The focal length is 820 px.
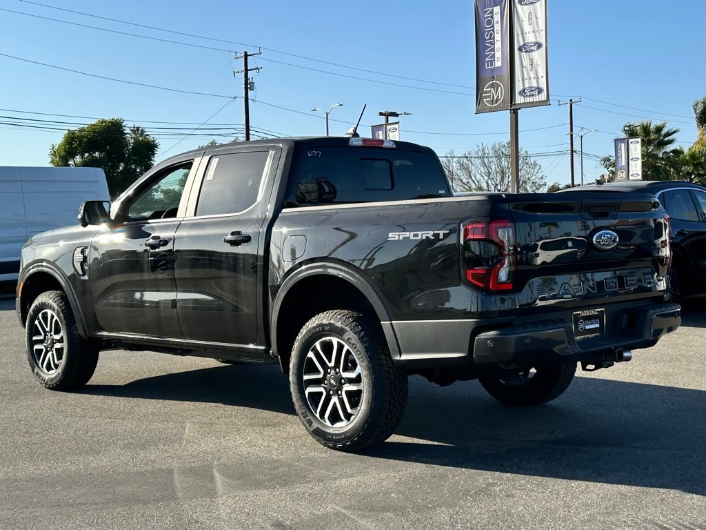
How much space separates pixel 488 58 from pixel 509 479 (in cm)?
1446

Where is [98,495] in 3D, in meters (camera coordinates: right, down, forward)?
(-1.32, 1.19, 4.25)

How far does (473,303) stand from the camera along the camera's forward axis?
4.35 meters

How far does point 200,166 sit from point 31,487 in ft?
8.63

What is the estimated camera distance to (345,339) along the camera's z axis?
486cm

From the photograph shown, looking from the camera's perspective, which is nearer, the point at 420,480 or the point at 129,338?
the point at 420,480

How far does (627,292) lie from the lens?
4965 millimetres

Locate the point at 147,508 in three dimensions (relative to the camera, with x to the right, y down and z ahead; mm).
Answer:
(-1007, 1196, 4031)

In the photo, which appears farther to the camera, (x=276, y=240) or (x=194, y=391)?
(x=194, y=391)

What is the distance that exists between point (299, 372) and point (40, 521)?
1.76 metres

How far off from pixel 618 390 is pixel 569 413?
35.1 inches

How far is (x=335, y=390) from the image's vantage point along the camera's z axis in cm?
498

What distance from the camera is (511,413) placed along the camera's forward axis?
19.4 ft

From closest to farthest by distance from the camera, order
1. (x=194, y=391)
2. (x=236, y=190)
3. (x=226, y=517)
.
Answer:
(x=226, y=517), (x=236, y=190), (x=194, y=391)

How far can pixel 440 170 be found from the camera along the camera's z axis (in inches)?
257

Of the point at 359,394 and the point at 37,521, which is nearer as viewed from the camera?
the point at 37,521

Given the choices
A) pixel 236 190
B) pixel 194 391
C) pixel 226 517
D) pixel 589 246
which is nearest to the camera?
pixel 226 517

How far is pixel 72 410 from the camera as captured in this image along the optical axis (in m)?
6.31

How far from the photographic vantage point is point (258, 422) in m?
5.80

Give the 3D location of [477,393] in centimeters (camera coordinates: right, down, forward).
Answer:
(101, 104, 665)

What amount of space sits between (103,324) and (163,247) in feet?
3.42

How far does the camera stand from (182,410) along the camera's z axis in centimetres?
624

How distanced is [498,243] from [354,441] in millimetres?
1456
